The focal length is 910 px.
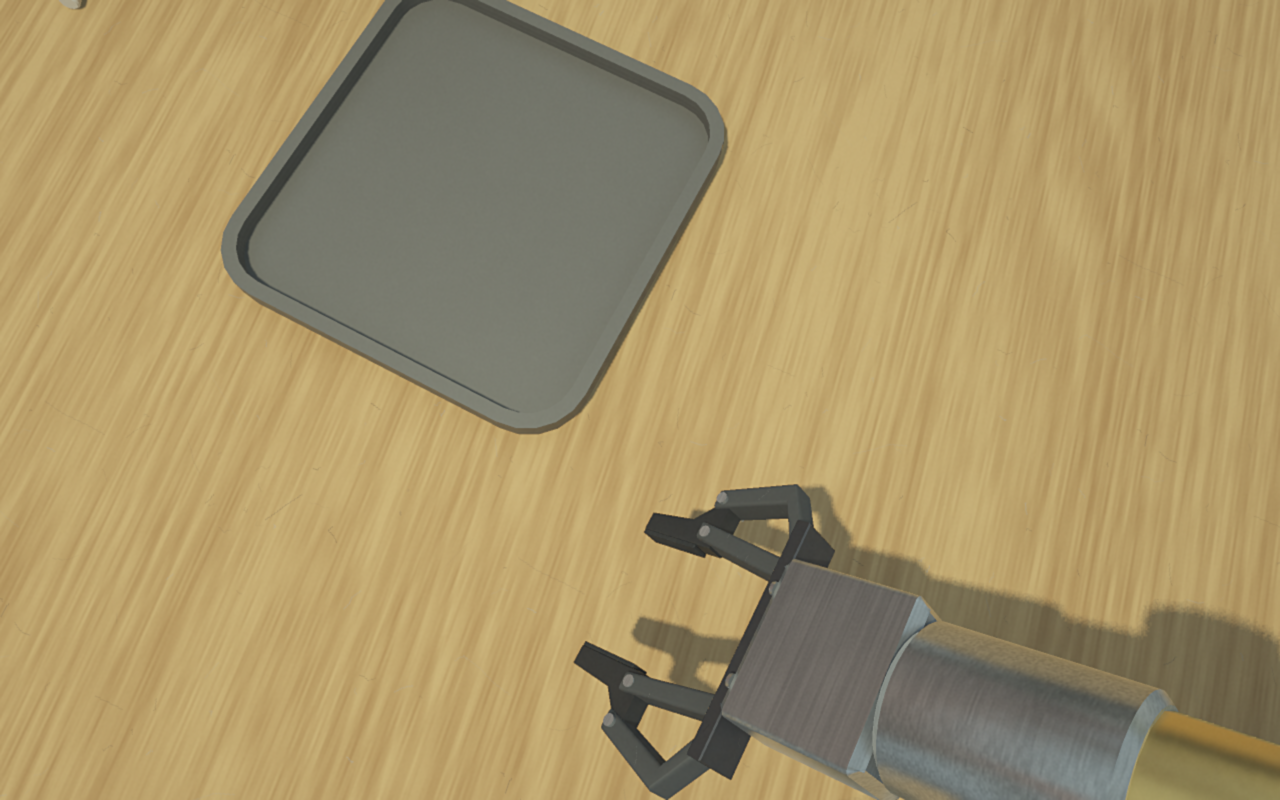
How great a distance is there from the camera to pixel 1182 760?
213mm

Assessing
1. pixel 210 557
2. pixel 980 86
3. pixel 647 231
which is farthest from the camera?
pixel 980 86

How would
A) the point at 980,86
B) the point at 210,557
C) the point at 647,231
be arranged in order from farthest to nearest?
1. the point at 980,86
2. the point at 647,231
3. the point at 210,557

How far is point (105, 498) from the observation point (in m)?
0.455

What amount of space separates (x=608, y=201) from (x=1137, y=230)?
29.3cm

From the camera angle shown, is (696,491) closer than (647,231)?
Yes

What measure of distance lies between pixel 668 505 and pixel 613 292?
117 millimetres

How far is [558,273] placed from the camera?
19.26 inches

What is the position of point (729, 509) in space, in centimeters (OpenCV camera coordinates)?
(3.5, 4.2, 35.4)

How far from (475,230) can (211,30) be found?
8.01 inches

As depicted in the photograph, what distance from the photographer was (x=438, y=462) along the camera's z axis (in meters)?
0.463

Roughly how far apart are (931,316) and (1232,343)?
0.530 feet

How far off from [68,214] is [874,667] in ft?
1.563

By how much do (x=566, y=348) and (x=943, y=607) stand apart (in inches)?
9.02

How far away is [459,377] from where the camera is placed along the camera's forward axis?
47.2 cm

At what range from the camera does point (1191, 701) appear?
439 millimetres

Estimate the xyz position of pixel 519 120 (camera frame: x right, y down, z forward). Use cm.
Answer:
(-6.8, -15.7, 51.4)

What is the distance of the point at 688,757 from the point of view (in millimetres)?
301

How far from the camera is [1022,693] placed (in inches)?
9.30

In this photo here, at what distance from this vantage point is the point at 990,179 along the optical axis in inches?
20.21

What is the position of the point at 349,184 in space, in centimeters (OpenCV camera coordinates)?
(-15.9, -11.8, 50.1)

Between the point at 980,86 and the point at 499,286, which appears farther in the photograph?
the point at 980,86

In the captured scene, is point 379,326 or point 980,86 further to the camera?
point 980,86
